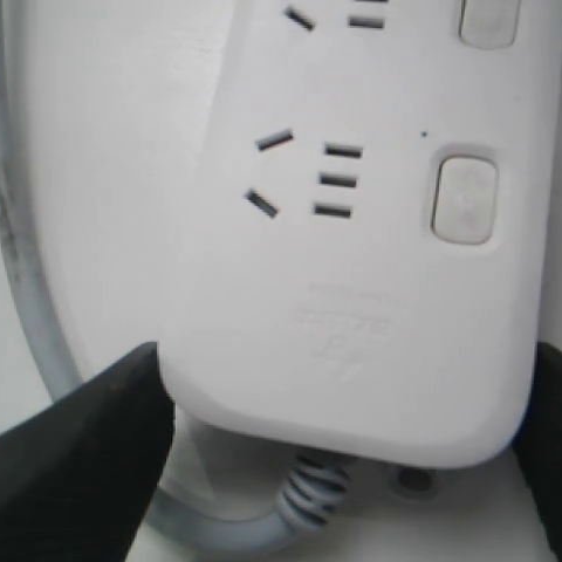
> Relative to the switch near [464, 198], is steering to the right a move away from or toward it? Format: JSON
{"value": "toward"}
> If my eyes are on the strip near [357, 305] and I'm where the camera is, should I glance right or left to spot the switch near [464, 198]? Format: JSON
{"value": "right"}
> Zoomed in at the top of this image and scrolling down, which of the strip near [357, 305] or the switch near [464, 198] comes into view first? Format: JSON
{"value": "the switch"}
